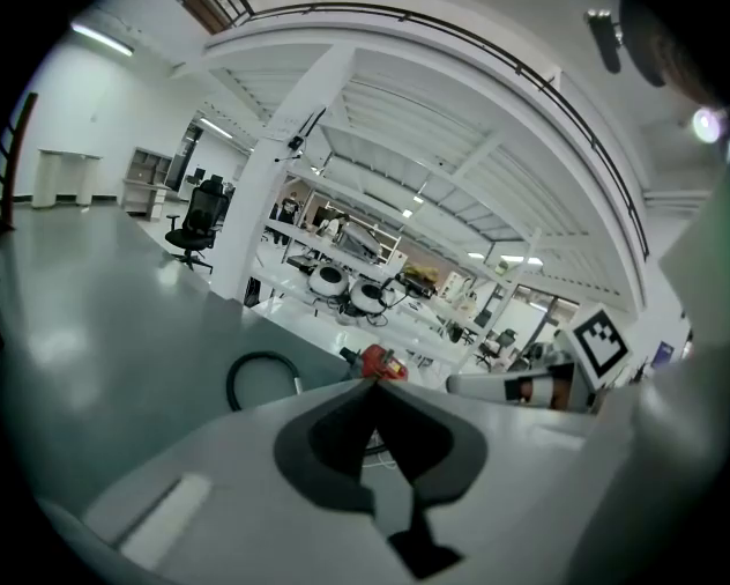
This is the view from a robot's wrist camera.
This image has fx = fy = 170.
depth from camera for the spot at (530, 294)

3.74 meters.

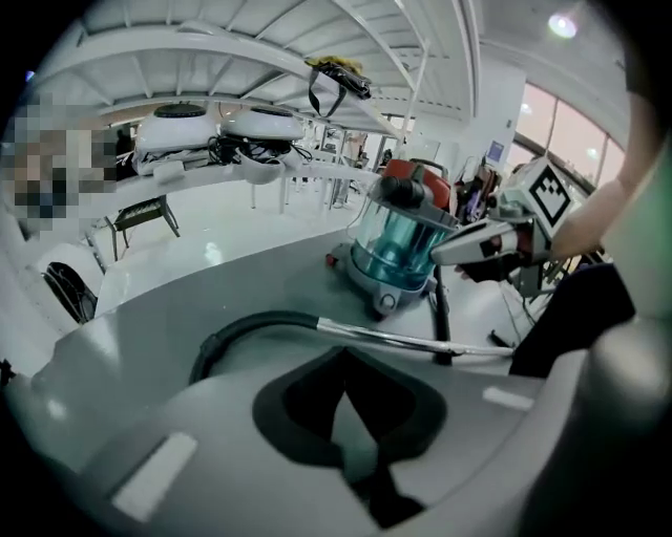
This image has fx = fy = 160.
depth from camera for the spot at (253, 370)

0.28 meters.

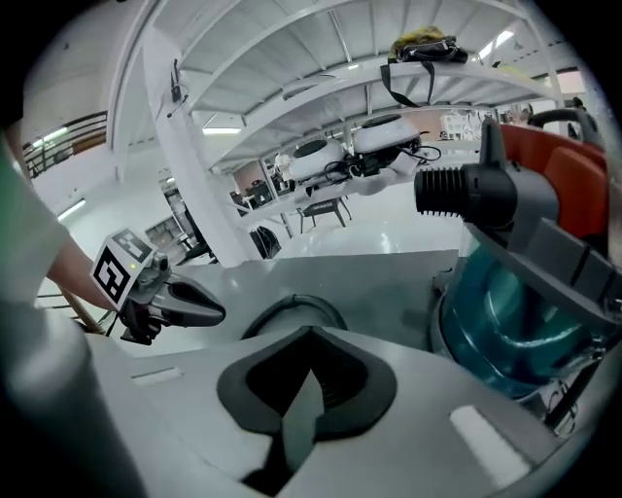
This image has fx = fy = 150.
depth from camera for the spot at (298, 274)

0.70 meters.

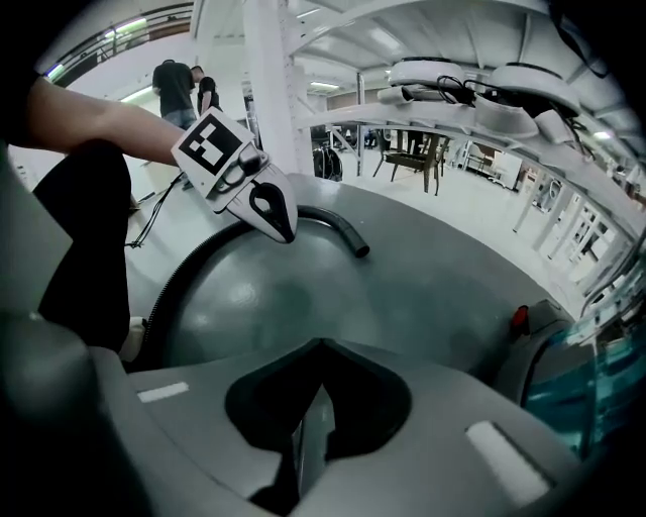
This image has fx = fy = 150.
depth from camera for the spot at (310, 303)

0.24 meters.

